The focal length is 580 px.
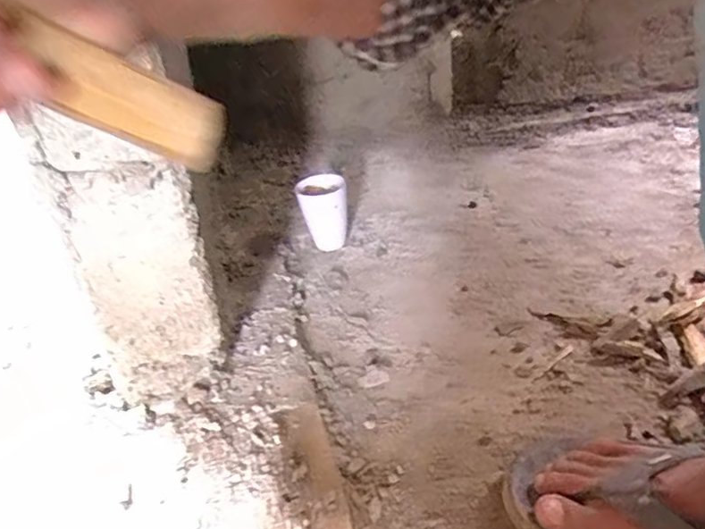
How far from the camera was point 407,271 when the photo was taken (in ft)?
2.72

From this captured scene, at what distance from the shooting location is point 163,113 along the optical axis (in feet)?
0.72

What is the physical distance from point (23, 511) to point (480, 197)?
0.79 m

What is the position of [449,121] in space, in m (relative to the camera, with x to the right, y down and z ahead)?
(0.209, -0.305, 1.242)

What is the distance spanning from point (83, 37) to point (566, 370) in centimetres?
57.1

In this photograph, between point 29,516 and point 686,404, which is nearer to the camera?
point 29,516

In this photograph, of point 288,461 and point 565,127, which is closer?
point 288,461

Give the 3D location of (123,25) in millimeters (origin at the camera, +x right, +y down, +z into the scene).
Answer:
(-82, -86, 211)

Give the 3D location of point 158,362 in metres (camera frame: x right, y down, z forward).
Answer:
(-0.198, 0.100, 0.594)

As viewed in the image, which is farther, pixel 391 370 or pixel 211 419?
pixel 391 370

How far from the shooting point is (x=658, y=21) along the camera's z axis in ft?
4.17

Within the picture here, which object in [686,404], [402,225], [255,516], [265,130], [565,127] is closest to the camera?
[255,516]

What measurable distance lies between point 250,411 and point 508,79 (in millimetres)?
962

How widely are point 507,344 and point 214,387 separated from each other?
0.34m

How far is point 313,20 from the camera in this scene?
29.9cm

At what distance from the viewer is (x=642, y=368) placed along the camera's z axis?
0.62 m

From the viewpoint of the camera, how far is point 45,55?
197 millimetres

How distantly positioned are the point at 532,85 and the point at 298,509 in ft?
3.50

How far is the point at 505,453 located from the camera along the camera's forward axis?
545mm

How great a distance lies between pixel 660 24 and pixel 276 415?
1230 mm

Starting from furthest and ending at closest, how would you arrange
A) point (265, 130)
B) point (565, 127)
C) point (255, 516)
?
point (565, 127)
point (265, 130)
point (255, 516)

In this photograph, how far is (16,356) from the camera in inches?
25.98

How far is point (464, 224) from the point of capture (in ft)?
3.06
